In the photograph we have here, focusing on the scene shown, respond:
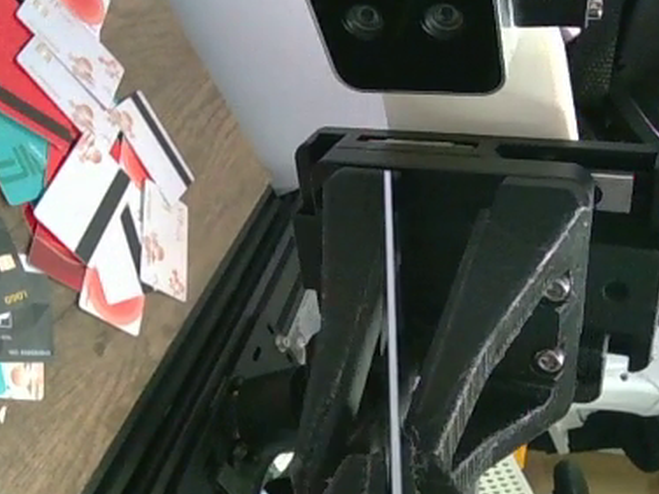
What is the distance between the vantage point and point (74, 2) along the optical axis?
52.9 centimetres

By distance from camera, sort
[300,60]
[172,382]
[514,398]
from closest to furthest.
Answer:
[514,398] → [172,382] → [300,60]

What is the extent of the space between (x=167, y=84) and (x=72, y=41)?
107 millimetres

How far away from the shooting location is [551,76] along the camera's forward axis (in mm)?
167

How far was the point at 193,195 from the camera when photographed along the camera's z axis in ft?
1.955

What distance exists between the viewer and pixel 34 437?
0.395 m

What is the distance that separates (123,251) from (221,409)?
0.451ft

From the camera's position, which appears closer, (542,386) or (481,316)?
(481,316)

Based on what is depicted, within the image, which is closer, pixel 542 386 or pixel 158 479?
pixel 542 386

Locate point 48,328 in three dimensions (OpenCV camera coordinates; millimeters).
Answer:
(-166, 48, 422)

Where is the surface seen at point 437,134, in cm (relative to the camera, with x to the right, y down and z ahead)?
(2.9, -3.1, 18.4)

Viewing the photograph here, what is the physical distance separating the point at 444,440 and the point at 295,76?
25.26 inches

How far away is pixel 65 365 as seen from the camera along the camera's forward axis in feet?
1.404

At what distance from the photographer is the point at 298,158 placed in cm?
19.7

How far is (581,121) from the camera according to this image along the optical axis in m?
0.229

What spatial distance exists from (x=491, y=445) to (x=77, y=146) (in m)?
0.413

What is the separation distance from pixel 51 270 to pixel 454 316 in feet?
1.189

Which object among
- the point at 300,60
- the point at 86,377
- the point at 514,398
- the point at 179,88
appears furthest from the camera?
the point at 300,60

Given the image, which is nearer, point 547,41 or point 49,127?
point 547,41

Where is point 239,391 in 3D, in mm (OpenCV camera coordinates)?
(-68, 111, 534)

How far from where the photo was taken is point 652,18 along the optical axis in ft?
0.673

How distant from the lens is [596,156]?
0.166 meters

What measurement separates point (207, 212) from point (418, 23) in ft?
1.551
